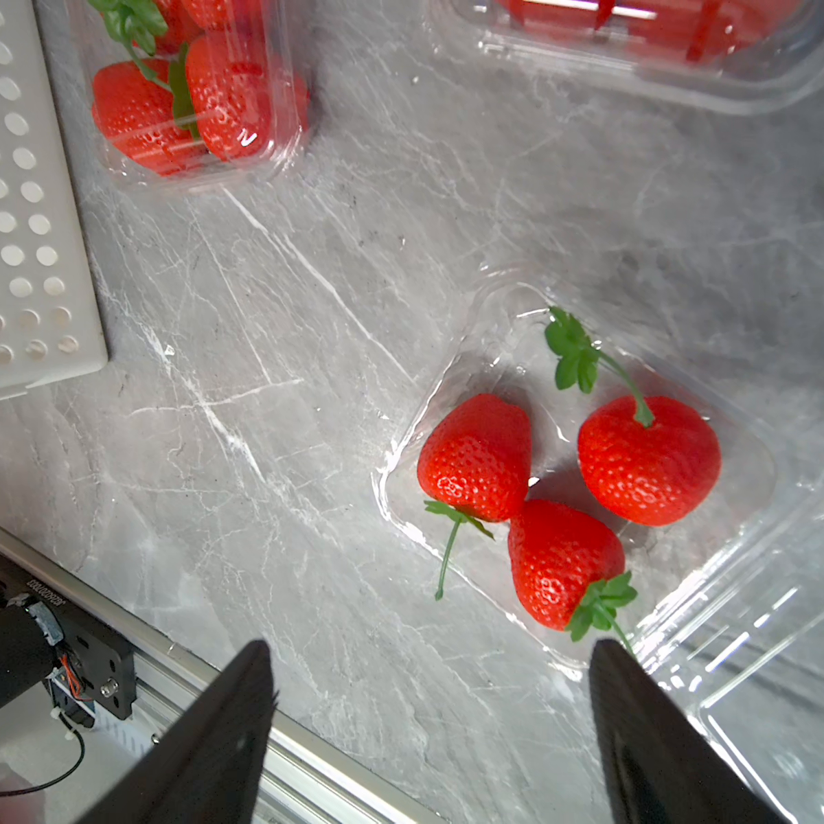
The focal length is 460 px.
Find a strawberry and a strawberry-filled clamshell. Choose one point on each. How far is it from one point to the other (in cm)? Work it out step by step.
Strawberry: at (475, 461), depth ≈ 15.8 cm
Strawberry-filled clamshell: at (502, 362), depth ≈ 17.7 cm
Difference across the image ≈ 3.5 cm
Depth difference = 17.7 − 15.8 = 1.9 cm
Straight-line distance = √(difference across the image² + depth difference²) = √(3.5² + 1.9²) = 4.0 cm
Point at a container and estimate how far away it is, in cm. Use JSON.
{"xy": [786, 49], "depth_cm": 12.4}
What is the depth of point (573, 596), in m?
0.148
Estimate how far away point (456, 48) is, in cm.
15.9
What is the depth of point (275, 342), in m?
0.221
